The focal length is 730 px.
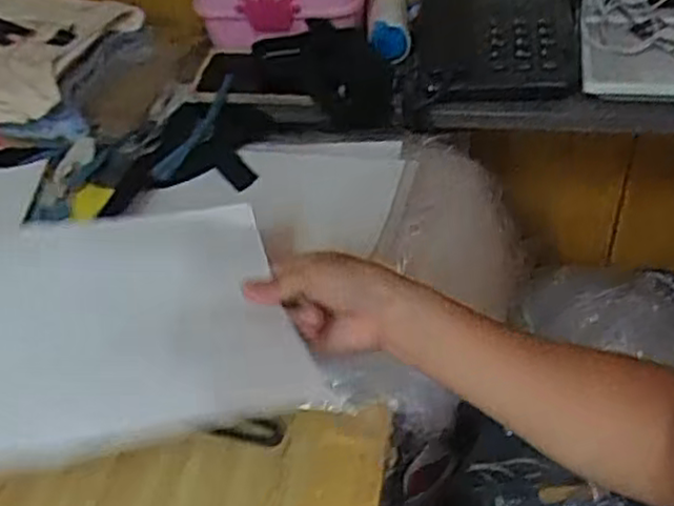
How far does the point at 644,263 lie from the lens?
3.270 feet

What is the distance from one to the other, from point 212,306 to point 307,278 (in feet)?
0.21

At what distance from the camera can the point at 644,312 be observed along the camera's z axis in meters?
0.76

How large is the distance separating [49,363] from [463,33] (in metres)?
0.52

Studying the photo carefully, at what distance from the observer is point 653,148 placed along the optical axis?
0.88 metres

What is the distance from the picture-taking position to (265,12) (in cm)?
76.3

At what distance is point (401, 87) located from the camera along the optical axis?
2.434ft

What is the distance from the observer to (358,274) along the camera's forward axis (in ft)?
1.50

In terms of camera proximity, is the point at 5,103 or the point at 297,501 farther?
the point at 5,103

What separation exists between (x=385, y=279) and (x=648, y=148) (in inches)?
22.15

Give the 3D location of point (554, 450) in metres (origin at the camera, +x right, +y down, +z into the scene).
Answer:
(0.132, 0.121, 0.429)

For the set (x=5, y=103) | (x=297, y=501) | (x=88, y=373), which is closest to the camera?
(x=88, y=373)

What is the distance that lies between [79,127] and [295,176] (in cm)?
22.3

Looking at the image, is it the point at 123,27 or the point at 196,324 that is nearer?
the point at 196,324

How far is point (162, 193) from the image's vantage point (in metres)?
0.69

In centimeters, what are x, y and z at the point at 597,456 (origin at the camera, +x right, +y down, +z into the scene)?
(15.2, 11.9, 41.2)

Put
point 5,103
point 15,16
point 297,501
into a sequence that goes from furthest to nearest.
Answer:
1. point 15,16
2. point 5,103
3. point 297,501

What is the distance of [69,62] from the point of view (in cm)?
73.2

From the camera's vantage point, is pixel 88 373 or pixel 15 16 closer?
pixel 88 373

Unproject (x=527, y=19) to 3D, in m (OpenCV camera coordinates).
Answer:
(0.189, -0.228, 0.739)

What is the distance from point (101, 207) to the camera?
672 mm

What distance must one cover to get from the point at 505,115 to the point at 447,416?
1.057 ft

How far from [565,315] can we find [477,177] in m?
0.24
